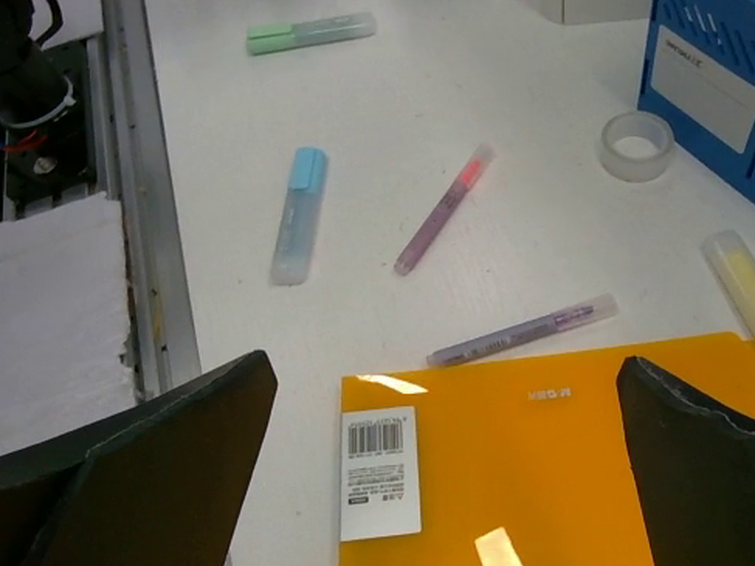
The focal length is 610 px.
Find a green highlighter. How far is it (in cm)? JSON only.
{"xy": [278, 37], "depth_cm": 54.7}
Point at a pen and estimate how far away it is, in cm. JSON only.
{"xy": [481, 158], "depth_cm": 45.3}
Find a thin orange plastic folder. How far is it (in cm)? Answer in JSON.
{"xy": [517, 559], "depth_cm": 30.5}
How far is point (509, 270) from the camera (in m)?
0.402
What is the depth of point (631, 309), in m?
0.375
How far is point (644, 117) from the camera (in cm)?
43.3
